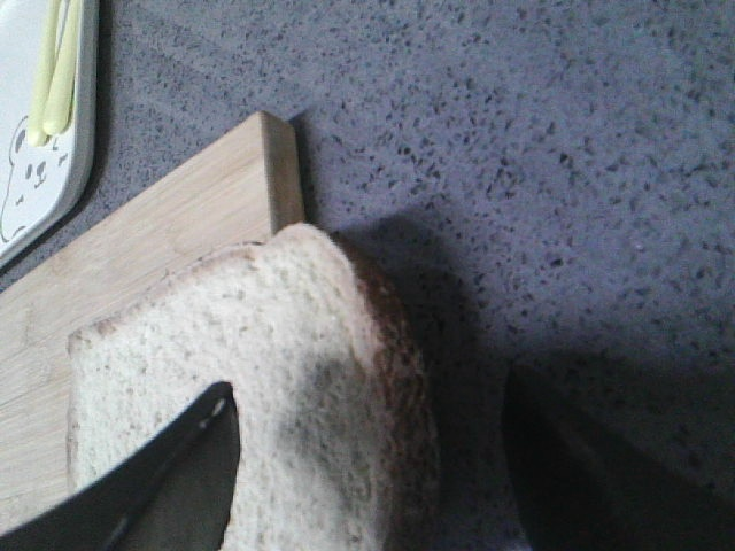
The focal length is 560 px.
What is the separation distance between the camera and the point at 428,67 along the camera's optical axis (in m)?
0.178

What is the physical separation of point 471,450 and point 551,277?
0.156ft

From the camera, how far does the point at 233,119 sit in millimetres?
240

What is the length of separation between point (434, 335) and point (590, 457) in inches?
3.03

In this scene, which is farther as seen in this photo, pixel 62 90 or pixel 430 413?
pixel 62 90

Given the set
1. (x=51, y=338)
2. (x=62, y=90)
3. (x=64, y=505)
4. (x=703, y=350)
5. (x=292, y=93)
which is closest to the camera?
(x=64, y=505)

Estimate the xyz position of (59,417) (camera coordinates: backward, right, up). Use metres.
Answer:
(-0.245, -0.131, -0.066)

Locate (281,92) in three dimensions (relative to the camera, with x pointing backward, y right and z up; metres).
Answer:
(-0.223, -0.032, 0.067)

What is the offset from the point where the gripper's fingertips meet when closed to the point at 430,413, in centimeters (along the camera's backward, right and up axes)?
(-1.2, 1.2, -0.2)

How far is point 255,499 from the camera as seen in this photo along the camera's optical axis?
0.138m

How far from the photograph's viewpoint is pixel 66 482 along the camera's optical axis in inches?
9.07

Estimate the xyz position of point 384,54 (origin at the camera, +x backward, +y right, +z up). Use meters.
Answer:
(-0.192, 0.007, 0.070)

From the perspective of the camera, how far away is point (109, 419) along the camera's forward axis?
0.187 metres

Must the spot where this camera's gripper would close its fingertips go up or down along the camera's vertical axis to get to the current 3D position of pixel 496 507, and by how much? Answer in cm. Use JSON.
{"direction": "down", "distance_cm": 2.6}

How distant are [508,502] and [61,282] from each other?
22.8 cm

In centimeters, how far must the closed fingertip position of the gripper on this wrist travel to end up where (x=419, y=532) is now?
2.6

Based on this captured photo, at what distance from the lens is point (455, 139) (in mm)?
165

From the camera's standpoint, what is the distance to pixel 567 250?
137mm

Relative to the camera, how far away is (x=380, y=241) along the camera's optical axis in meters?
0.174

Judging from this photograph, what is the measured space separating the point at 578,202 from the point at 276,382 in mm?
87

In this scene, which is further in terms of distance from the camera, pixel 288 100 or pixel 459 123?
pixel 288 100

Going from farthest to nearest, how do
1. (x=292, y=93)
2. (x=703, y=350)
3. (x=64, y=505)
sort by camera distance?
(x=292, y=93) → (x=703, y=350) → (x=64, y=505)

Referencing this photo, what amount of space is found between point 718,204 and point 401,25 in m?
0.115

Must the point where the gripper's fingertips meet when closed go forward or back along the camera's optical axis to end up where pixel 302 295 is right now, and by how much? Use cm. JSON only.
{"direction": "forward", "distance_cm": 2.6}

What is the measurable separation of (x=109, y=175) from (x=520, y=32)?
229 millimetres

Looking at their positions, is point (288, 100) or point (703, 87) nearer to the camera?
point (703, 87)

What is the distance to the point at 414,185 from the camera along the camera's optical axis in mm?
171
